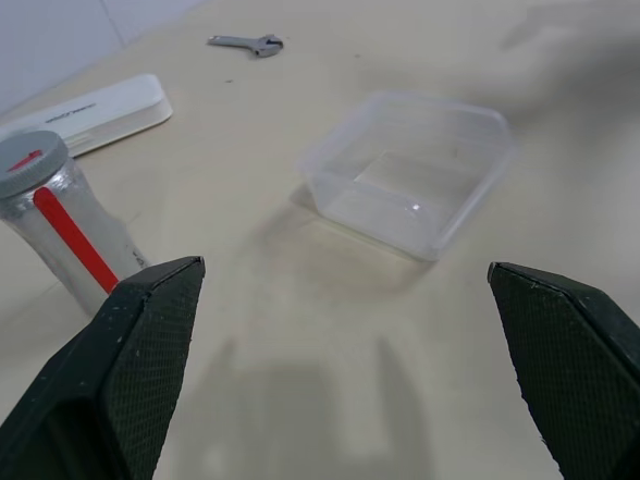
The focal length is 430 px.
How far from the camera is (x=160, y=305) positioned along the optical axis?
75 mm

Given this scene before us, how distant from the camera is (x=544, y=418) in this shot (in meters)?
0.078

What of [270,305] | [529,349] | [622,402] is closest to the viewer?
[622,402]

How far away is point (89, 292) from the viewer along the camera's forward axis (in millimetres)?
234

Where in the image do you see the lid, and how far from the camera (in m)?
(17, 164), 0.191 m

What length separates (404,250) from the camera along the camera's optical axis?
262mm

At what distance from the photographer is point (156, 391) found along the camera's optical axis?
0.072 metres

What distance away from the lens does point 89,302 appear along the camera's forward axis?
0.790ft

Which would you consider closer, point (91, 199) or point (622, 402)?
point (622, 402)

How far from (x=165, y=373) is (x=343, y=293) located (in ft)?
0.594

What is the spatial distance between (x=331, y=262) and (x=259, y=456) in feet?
0.394

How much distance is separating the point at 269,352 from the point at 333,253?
0.077 meters

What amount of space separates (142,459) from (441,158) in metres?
0.287

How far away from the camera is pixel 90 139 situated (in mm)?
422

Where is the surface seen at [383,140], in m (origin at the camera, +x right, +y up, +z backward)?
(0.050, 0.079, -0.343)

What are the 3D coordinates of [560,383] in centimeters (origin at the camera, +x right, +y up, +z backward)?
(4.2, -2.5, -7.4)

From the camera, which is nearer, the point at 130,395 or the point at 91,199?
the point at 130,395

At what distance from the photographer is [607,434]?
0.063 m
